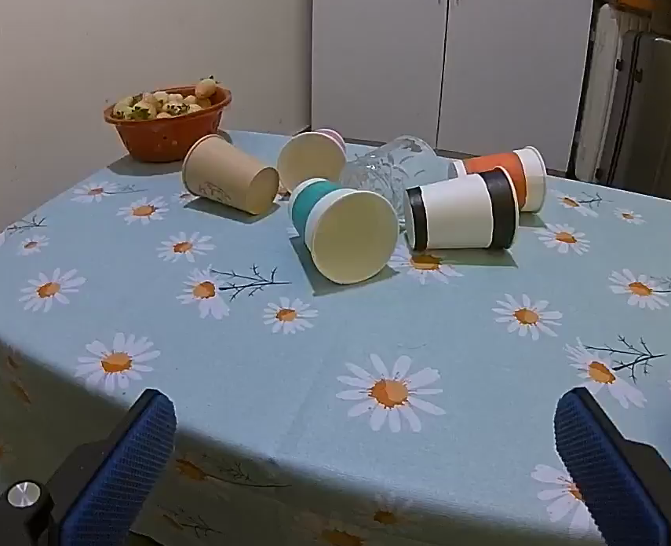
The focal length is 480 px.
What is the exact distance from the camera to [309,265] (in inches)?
16.20

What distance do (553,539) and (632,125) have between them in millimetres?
1185

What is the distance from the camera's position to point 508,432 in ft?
0.850

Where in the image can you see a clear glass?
[392, 166]

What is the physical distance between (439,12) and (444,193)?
1.385m

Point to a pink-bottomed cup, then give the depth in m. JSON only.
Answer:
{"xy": [311, 159], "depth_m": 0.494}

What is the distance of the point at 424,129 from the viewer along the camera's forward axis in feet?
5.657

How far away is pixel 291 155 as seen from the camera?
0.495m

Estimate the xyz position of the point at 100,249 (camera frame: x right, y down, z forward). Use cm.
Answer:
(-23.0, -2.2, 43.0)

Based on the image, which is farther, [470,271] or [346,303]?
[470,271]

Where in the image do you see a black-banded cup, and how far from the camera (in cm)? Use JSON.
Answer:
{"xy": [466, 211], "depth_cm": 39.7}

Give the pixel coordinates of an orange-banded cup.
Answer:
(513,174)

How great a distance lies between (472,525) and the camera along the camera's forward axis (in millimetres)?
217

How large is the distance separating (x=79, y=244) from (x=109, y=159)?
0.600 metres

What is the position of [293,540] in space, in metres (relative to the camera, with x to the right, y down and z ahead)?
(-0.030, 0.182, 0.291)

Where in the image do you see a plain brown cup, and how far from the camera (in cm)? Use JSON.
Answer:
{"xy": [228, 186], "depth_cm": 46.9}

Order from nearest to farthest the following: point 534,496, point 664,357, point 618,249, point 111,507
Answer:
point 111,507 → point 534,496 → point 664,357 → point 618,249

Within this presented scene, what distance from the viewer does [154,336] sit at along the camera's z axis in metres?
0.330

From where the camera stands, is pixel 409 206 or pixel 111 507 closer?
pixel 111 507

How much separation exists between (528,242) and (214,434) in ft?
1.113

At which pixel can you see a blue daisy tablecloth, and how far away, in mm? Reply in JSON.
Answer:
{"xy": [407, 339], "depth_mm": 331}

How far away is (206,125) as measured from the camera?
609 mm

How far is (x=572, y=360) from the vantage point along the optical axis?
30.6 cm
